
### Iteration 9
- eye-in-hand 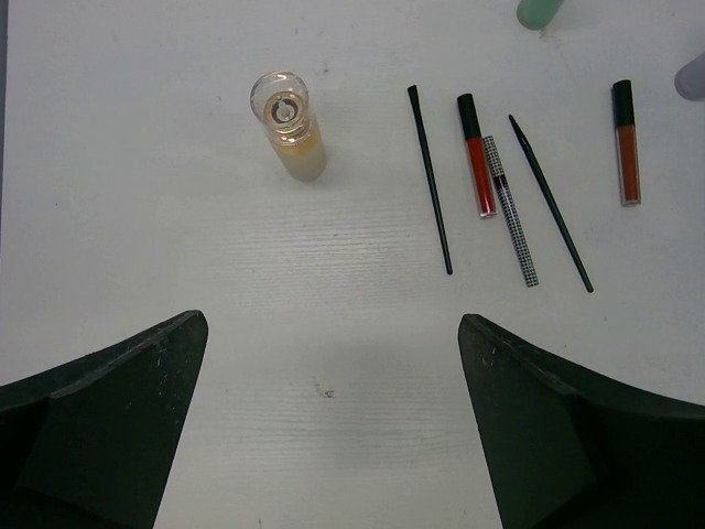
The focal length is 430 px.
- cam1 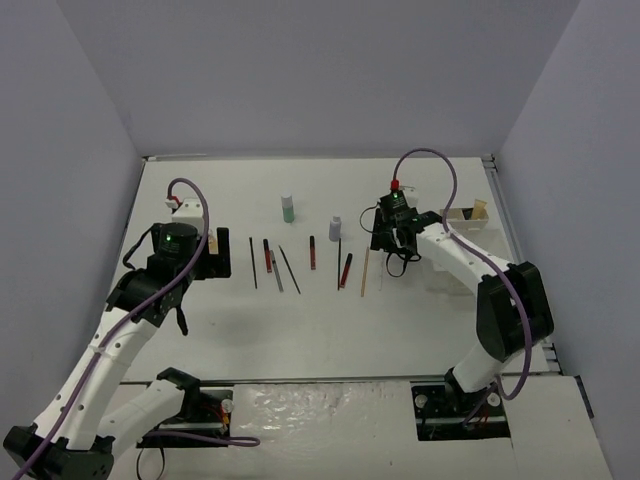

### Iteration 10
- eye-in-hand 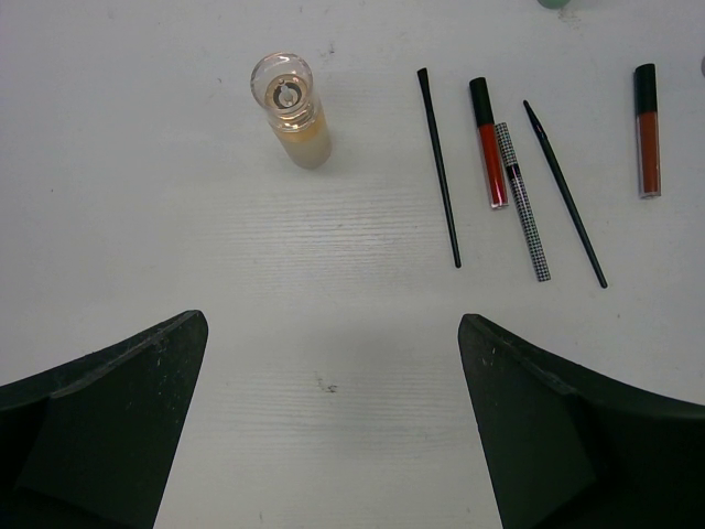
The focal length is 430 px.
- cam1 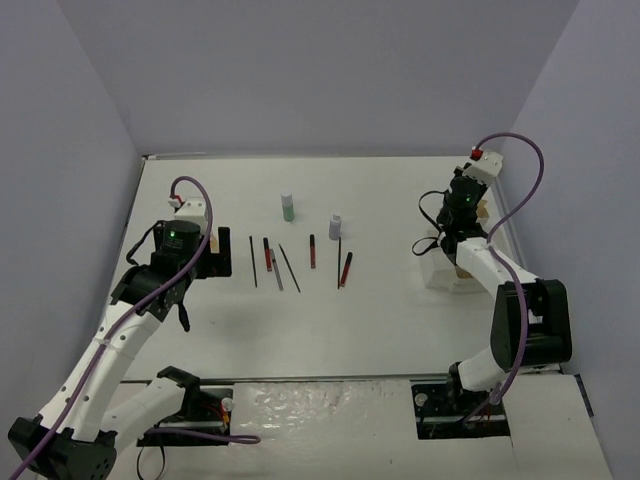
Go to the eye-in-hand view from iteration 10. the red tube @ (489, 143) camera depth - 13.1 inches
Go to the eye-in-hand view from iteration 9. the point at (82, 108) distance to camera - 14.7 inches
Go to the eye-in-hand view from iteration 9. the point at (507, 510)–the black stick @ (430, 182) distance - 11.3 inches
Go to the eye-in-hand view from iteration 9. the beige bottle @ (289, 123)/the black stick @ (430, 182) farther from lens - the black stick
